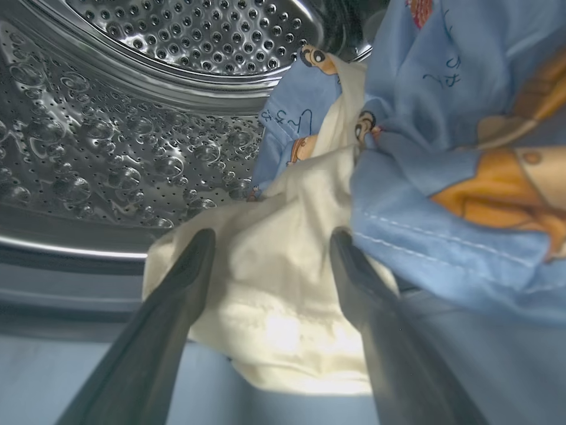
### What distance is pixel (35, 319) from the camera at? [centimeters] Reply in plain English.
Along the camera's viewing axis, pixel (35, 319) is 10.7 centimeters out.

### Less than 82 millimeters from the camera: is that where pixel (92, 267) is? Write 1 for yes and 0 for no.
0

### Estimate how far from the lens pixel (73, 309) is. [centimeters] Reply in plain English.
Seen from the camera, pixel (73, 309) lies at a depth of 11.2 centimeters.

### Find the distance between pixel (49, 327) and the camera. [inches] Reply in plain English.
The distance from the camera to pixel (49, 327) is 4.2 inches.

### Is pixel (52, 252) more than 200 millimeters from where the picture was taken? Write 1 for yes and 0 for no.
0

